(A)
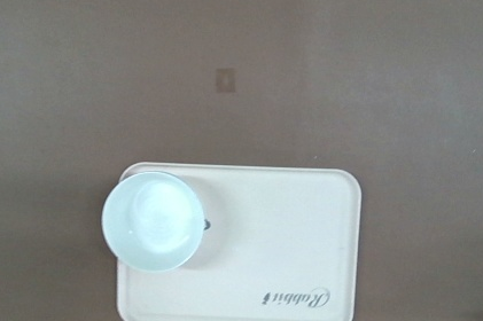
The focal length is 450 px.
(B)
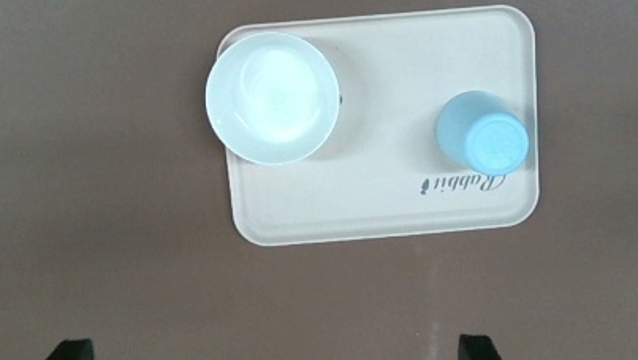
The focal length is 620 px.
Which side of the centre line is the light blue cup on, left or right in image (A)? Left.
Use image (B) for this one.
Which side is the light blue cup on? Right.
